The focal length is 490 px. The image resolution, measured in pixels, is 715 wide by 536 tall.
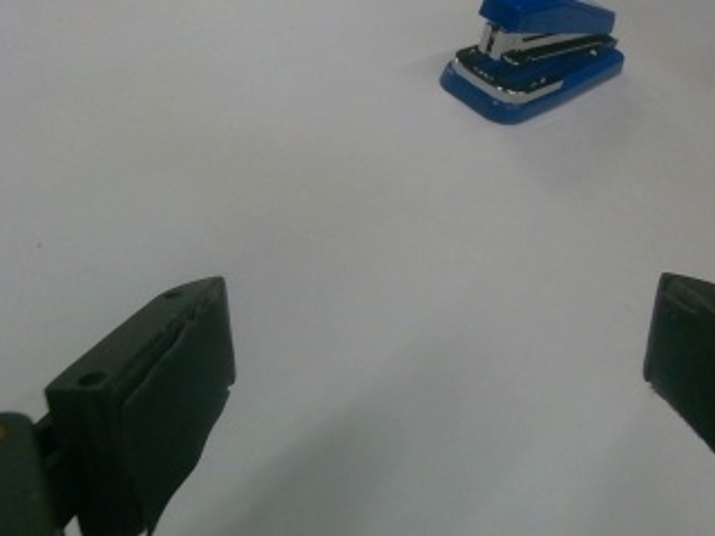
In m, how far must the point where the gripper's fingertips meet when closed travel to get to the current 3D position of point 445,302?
0.07

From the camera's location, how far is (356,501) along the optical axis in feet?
0.44

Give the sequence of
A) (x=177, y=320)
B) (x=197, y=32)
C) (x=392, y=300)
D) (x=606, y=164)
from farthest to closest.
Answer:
(x=197, y=32), (x=606, y=164), (x=392, y=300), (x=177, y=320)

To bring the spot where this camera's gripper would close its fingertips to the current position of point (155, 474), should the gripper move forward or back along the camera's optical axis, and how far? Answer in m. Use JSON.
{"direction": "back", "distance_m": 0.043}

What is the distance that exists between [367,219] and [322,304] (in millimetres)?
48

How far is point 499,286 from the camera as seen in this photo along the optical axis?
0.19m

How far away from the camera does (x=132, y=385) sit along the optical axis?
0.214 ft

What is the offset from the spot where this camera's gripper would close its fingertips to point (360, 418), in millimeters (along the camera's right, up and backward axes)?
(-16, -39, -36)

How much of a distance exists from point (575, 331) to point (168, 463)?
0.15 m

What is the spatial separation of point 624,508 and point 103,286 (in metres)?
0.18

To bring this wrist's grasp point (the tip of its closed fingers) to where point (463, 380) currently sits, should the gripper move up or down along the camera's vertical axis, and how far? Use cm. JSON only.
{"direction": "down", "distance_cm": 3.0}

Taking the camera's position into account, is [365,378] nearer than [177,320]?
No

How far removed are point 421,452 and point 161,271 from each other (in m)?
0.11

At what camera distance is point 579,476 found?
14.2 cm

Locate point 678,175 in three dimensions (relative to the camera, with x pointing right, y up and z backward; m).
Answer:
(0.173, 0.050, -0.248)

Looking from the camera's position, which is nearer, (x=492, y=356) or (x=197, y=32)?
(x=492, y=356)

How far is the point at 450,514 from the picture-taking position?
133 mm

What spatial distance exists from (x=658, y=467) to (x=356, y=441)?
0.312 feet

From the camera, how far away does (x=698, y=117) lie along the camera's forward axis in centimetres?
29.0

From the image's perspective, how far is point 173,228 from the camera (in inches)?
7.56

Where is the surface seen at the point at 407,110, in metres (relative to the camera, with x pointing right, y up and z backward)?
(0.028, 0.085, -0.260)

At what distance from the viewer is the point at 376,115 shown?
256 millimetres

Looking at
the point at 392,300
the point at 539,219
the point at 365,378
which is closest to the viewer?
the point at 365,378

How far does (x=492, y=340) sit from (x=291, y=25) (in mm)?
244

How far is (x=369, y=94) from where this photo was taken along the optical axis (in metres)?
0.27

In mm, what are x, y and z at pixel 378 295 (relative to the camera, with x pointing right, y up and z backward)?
(8, -10, -180)

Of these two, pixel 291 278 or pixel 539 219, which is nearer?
pixel 291 278
